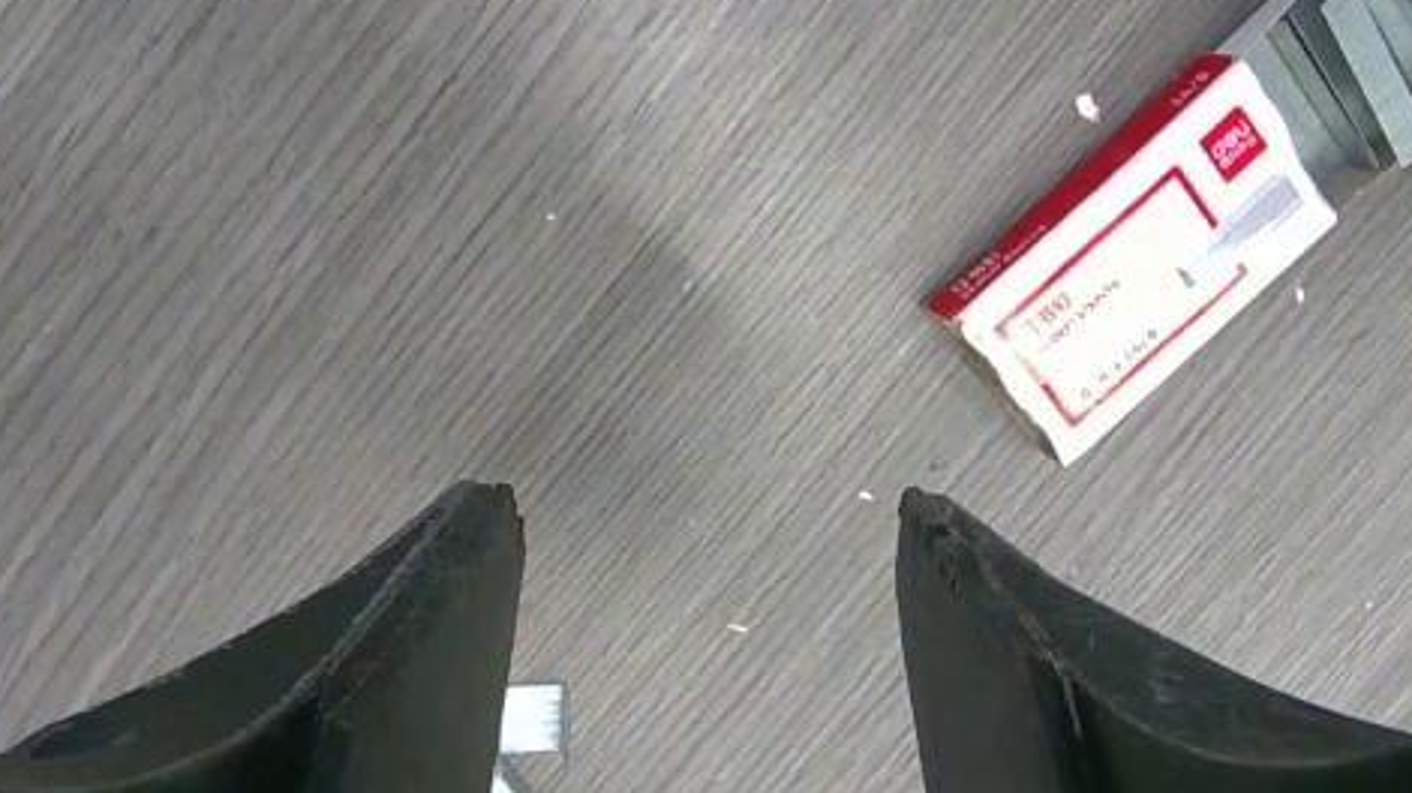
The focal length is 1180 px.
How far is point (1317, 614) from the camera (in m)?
0.255
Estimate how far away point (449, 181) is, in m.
0.187
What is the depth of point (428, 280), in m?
0.190
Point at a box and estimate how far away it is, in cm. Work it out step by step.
Pixel: (1332, 91)
Opposite edges: (1189, 65), (1332, 223)
Span in the image = √((1332 - 1189)² + (223 - 65)²) = 213 px
True span ≈ 4.0 cm
Distance = focal length · true span / span in the image = 1180 · 4.0 / 213 = 22.2 cm
